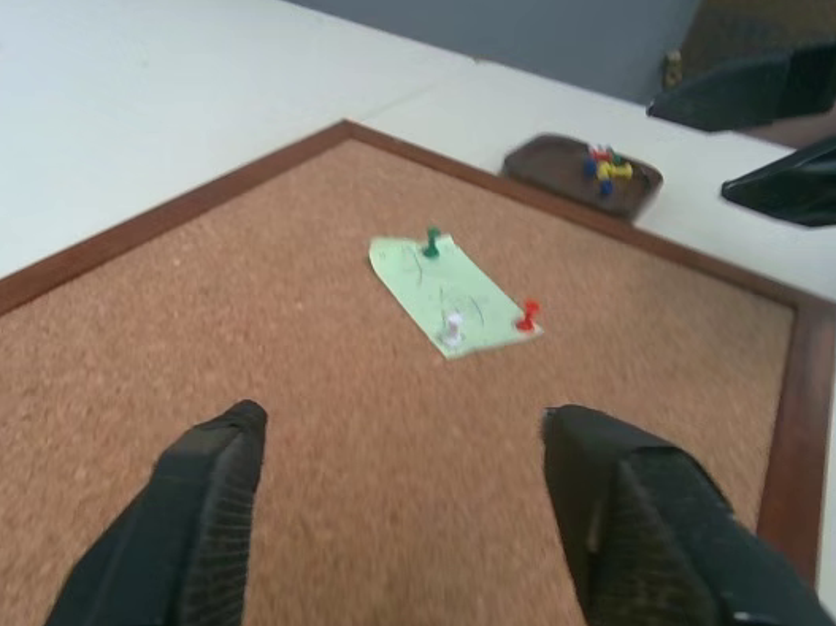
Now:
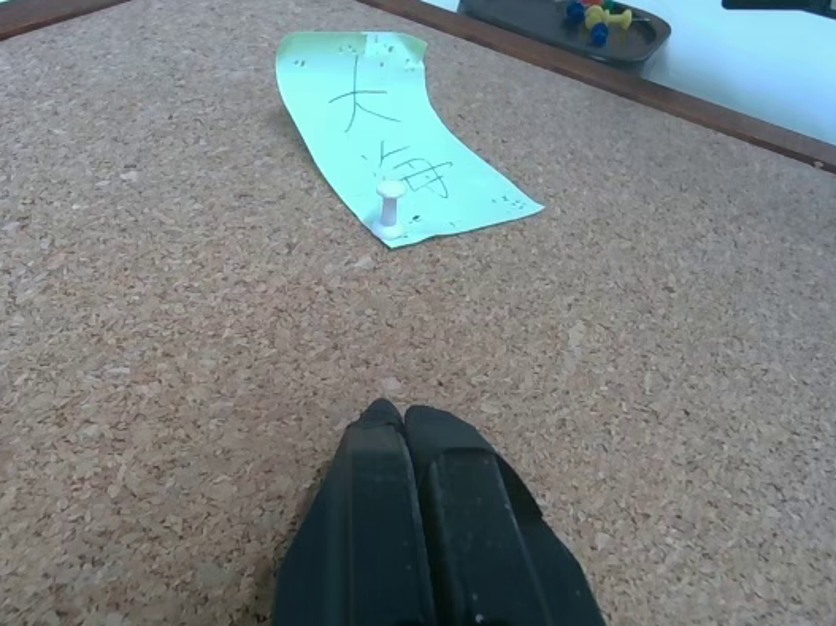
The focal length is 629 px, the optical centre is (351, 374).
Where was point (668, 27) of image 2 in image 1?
[661, 178]
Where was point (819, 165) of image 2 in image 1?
[750, 290]
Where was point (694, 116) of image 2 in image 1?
[663, 253]
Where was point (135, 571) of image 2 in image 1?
[335, 514]
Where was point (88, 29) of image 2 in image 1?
[254, 201]
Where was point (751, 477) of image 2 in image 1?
hidden
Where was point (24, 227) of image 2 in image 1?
[247, 338]
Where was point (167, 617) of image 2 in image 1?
[352, 534]
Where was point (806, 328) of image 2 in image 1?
[713, 404]
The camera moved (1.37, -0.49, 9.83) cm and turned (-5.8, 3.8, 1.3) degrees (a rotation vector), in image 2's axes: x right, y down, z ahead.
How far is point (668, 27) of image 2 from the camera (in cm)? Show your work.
Same point in image 1: (661, 178)
Lens distortion: small
With the camera's turn undone = (661, 178) rotated by (5.8, -3.8, -1.3) degrees = (616, 106)
Shift in y = 106 - 27 = 79 px
Pixels from centre = 106 - 374 = -268 px
Depth = (focal length · move down - pixels from centre · move ahead) / shift = (629 · (-0.49) - (-268) · 9.83) / 79 = (-308.21 - (-2634.44)) / 79 = 2326.23 / 79 = 29.4 cm
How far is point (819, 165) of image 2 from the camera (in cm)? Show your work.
Same point in image 1: (750, 290)
Lens distortion: too large to triangulate
Depth ≈ 21.2 cm
